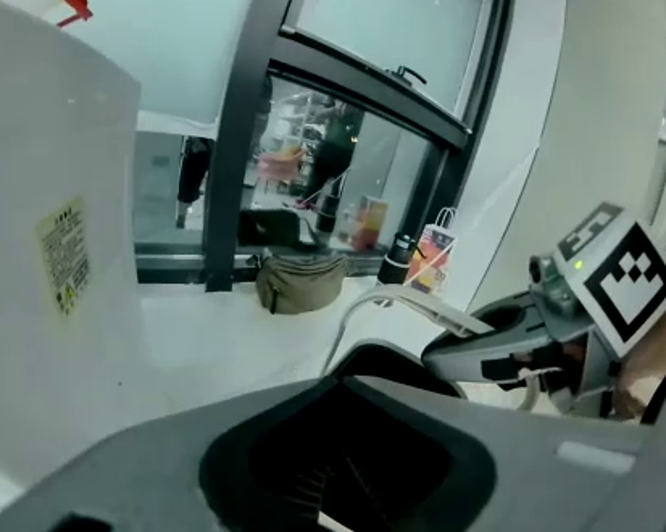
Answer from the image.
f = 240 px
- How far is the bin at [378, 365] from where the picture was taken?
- 379 millimetres
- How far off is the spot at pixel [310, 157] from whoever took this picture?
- 819 millimetres
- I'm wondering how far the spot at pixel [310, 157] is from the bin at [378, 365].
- 719 millimetres
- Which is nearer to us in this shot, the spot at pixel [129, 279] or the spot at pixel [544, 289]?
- the spot at pixel [544, 289]
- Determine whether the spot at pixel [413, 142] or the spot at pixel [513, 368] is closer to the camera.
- the spot at pixel [513, 368]
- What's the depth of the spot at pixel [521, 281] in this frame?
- 786 millimetres
